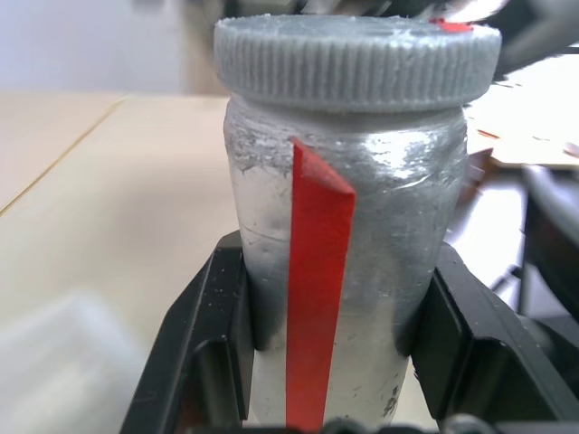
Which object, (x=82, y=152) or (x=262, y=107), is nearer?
(x=262, y=107)

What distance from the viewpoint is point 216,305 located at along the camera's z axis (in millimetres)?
63

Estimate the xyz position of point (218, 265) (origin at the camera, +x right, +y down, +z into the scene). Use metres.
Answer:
(-0.014, 0.010, 0.072)

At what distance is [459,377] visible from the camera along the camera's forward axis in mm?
63

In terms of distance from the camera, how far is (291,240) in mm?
59

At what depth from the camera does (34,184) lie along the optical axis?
14.41 inches

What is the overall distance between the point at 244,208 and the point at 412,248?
3.0 cm

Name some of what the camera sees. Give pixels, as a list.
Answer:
- box (53,361)

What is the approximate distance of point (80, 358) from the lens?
0.665 ft

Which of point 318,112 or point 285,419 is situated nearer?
point 318,112

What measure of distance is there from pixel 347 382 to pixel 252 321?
24mm

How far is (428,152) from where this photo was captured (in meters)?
0.057

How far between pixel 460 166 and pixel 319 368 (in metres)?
0.047

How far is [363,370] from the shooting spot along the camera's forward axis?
0.075 m

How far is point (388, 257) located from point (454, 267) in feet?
0.070

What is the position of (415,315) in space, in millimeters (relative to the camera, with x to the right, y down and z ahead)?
(26, 20, 72)

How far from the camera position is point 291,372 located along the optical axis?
72mm

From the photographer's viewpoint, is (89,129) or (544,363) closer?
(544,363)
